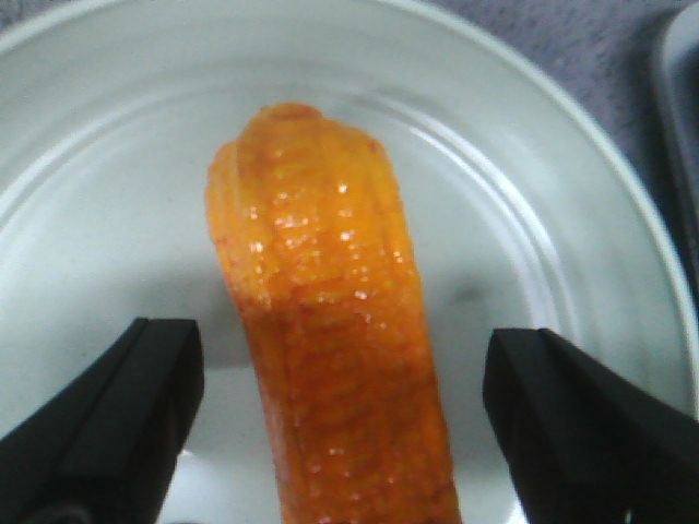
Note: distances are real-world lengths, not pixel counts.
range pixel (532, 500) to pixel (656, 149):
0.116 m
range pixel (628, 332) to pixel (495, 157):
0.056 m
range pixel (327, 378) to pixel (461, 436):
0.060 m
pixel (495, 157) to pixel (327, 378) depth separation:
0.042 m
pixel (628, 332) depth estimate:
0.136 m
